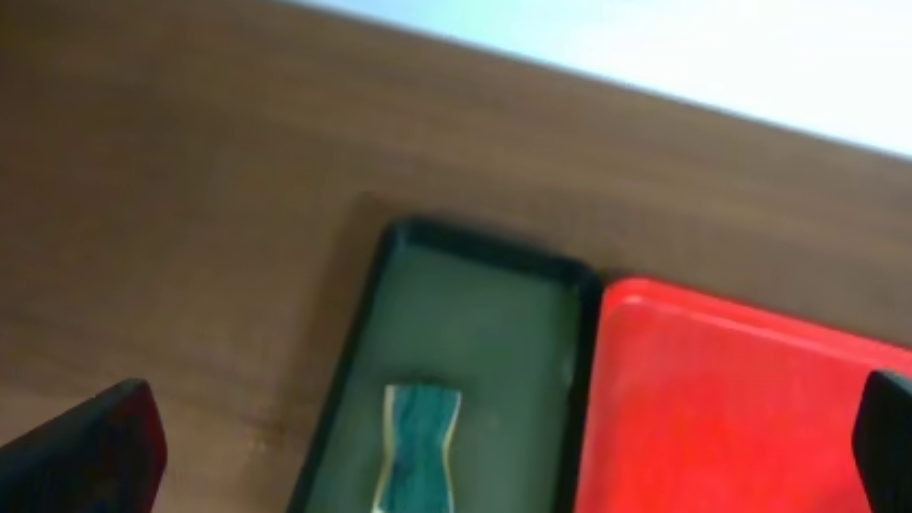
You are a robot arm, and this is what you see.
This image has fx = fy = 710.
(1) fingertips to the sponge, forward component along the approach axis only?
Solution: 25.5 cm
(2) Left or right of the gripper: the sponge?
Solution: Left
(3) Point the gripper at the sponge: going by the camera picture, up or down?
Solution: Down
